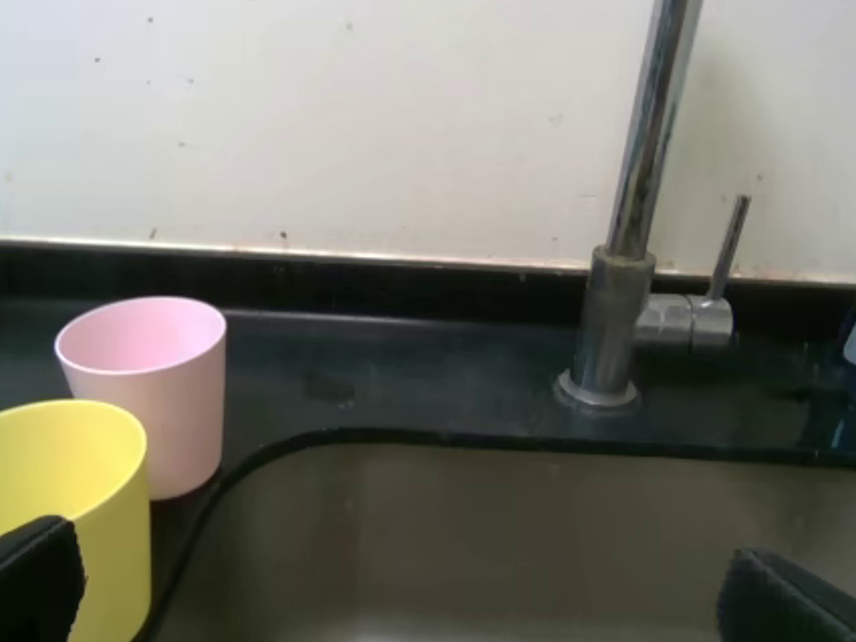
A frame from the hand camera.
Please report the left/right offset of the faucet from the gripper. Around 112 millimeters right.
Relative to my fingertips, how far to the side is the pink cup @ (141, 349)? Something like 146 millimeters left.
How far to the left or right of where the gripper is pointing is the yellow cup @ (47, 459)? It comes to 147 millimeters left.
how far away is the yellow cup @ (47, 459) from the camera in this shot Maybe 255 millimeters.
